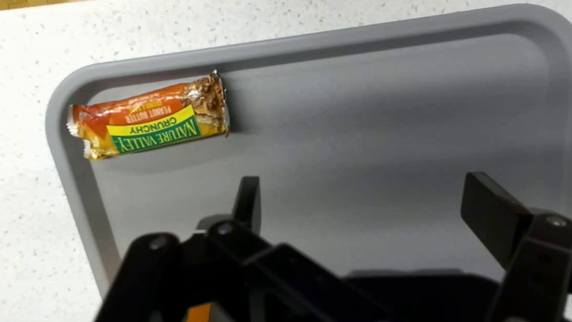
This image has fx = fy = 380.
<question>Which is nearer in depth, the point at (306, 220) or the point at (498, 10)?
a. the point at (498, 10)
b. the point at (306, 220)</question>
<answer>a.</answer>
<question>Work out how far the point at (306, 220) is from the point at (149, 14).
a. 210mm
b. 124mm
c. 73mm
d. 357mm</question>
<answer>a.</answer>
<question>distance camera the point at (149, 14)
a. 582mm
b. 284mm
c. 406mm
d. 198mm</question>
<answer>b.</answer>
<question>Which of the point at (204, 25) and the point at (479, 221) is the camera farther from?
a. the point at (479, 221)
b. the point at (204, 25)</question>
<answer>b.</answer>
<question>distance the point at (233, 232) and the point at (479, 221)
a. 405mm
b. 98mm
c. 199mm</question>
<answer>b.</answer>
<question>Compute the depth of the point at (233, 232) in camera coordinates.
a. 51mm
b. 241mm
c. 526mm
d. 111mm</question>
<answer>d.</answer>
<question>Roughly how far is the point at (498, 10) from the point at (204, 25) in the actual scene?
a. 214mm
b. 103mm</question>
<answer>a.</answer>
